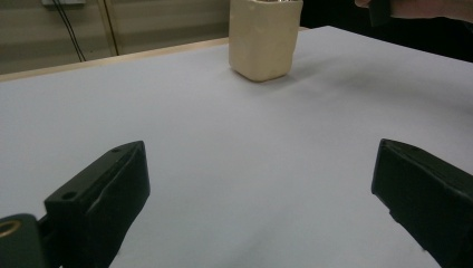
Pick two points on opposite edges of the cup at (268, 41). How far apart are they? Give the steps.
True span ≈ 9.7 cm
Endpoints: (229, 41), (296, 41)
Span in pixels = 296 - 229 = 67 px
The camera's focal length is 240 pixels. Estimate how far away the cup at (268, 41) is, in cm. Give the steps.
Depth = focal length × true span / span in pixels = 240 × 9.7 / 67 = 34.7 cm
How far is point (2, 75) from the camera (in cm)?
38.5
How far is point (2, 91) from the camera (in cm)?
30.9
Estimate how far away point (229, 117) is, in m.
0.287
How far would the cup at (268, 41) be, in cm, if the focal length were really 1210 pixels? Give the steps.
Depth = focal length × true span / span in pixels = 1210 × 9.7 / 67 = 175.2 cm
